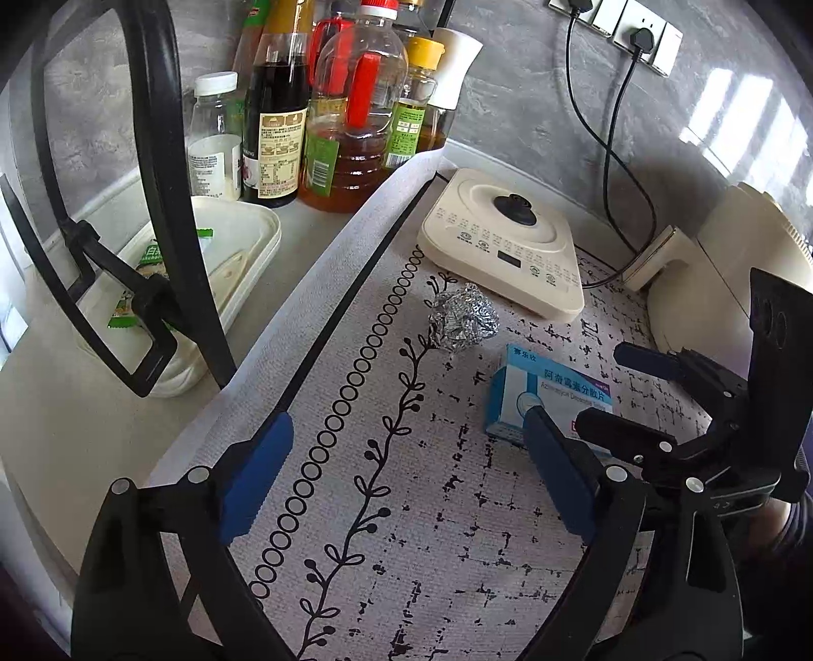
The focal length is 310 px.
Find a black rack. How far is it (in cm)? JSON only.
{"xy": [168, 204], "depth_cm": 5.7}
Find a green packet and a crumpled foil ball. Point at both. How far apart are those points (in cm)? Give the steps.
Green packet: at (153, 253), depth ≈ 16.1 cm
Crumpled foil ball: at (464, 326), depth ≈ 20.0 cm
Gap in the image plane ≈ 21.9 cm
Depth gap = 20.0 - 16.1 = 3.9 cm
Distance = √(gap in the image plane² + depth gap²) = √(21.9² + 3.9²) = 22.2 cm
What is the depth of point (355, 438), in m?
0.17
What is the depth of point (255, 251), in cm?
21.2
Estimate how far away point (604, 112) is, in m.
0.27
